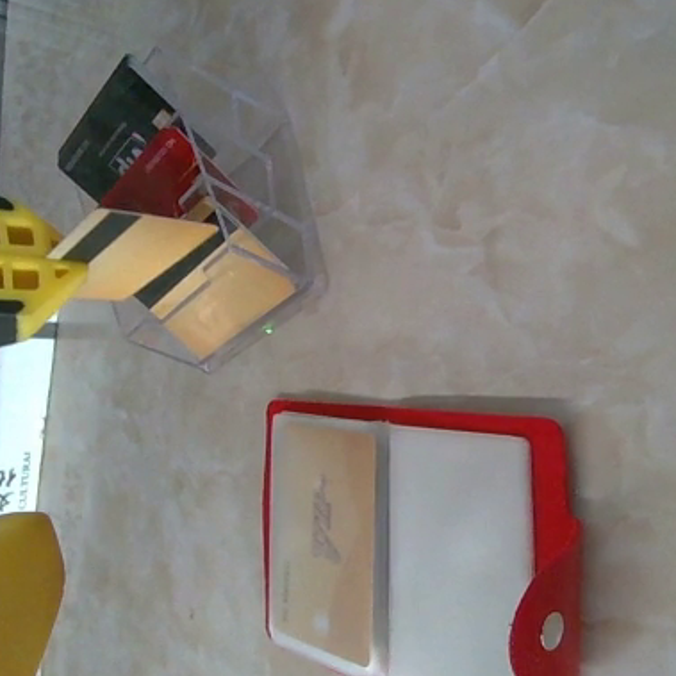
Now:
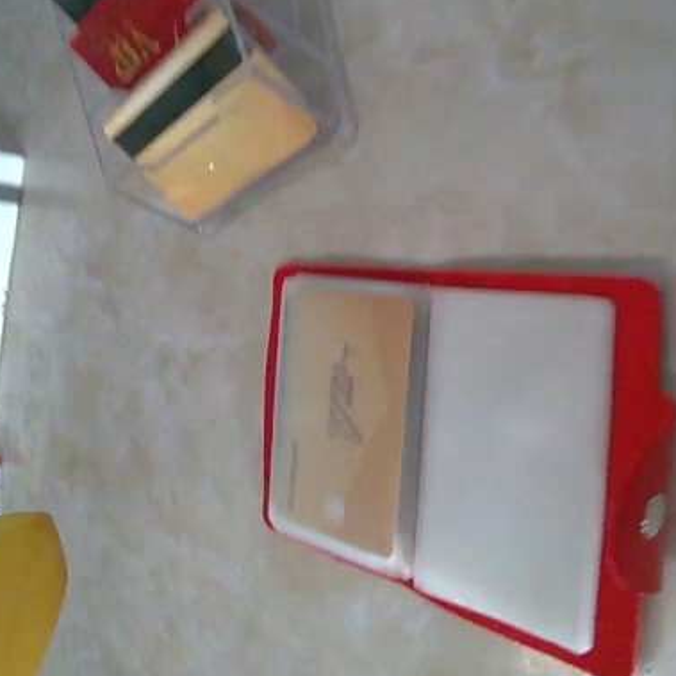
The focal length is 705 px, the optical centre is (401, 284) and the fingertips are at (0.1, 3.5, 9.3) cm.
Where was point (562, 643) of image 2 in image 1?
out of view
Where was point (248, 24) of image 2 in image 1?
[230, 204]
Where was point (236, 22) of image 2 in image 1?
[218, 205]
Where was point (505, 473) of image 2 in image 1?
[455, 589]
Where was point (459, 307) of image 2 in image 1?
[410, 443]
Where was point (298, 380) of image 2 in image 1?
[287, 506]
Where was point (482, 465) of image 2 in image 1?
[436, 582]
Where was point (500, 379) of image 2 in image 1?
[445, 505]
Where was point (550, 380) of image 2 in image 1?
[483, 507]
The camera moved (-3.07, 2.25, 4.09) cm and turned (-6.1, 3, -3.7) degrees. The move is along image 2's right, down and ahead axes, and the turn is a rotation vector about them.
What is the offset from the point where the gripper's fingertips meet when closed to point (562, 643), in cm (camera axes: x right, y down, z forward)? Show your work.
Match in image 1: out of view, so can't triangulate
Depth by eye: about 19.3 cm
Right of the camera = (x - centre x) * depth / focal length = (562 - 401) * 19.3 / 705 = 4.4 cm
Down from the camera = (y - centre y) * depth / focal length = (643 - 284) * 19.3 / 705 = 9.8 cm
Offset = (right, down, depth) - fingertips = (4.4, 9.8, 19.3) - (0.1, 3.5, 9.3) = (4.3, 6.3, 10.0) cm
Between the fingers? no
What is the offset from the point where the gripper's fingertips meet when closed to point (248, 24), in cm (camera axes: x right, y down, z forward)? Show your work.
Match in image 1: (230, 204)
Lens distortion: small
With the camera's turn undone = (230, 204) rotated by (6.1, -3, 3.7) degrees = (195, 113)
Shift in y = 113 - 24 = 89 px
Pixels from centre = 113 - 284 = -171 px
Depth = (focal length * move down - pixels from centre * move ahead) / shift = (705 * 2.25 - (-171) * 4.09) / 89 = (1586.25 - (-699.39)) / 89 = 2285.64 / 89 = 25.7 cm
Right of the camera = (x - centre x) * depth / focal length = (248 - 401) * 25.7 / 705 = -5.6 cm
Down from the camera = (y - centre y) * depth / focal length = (24 - 284) * 25.7 / 705 = -9.5 cm
Offset = (right, down, depth) - fingertips = (-5.6, -9.5, 25.7) - (0.1, 3.5, 9.3) = (-5.7, -13.0, 16.4) cm
Between the fingers? no
